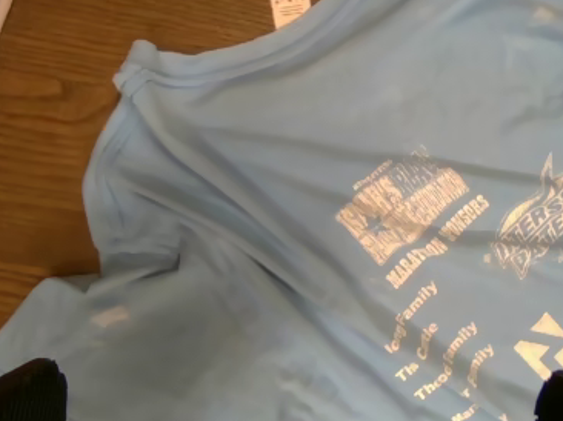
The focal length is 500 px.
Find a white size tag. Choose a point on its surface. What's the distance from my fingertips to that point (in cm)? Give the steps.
Where the fingertips would meet: pixel (300, 388), depth ≈ 9.5 cm
White size tag: pixel (291, 5), depth ≈ 33.4 cm
Ahead = object depth − fingertip depth = 33.4 − 9.5 = 23.9 cm
Right of the fingertips ≈ -0.9 cm
Down from the fingertips ≈ -17.3 cm
Straight-line distance = √(ahead² + right² + down²) = √(23.9² + (-0.9)² + (-17.3)²) = 29.5 cm
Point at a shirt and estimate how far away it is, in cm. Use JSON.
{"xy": [426, 194], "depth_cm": 34.8}
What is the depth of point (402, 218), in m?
0.346
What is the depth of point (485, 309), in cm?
35.5
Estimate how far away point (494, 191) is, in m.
0.353
